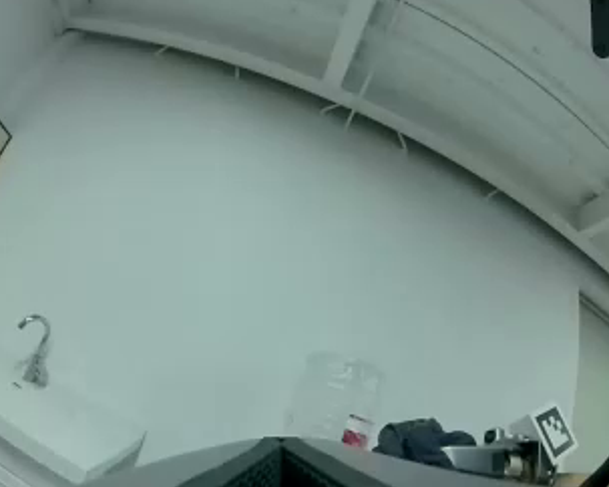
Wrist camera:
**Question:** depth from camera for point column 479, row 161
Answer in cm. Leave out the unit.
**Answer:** 174.9

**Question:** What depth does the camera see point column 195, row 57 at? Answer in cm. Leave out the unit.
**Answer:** 187.9

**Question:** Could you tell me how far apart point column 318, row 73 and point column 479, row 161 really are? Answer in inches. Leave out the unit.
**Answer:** 43.0

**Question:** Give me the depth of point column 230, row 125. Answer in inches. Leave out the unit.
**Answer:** 65.7

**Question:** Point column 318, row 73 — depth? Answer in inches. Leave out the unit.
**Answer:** 67.8

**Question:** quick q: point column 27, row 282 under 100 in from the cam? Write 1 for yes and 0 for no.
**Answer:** 1

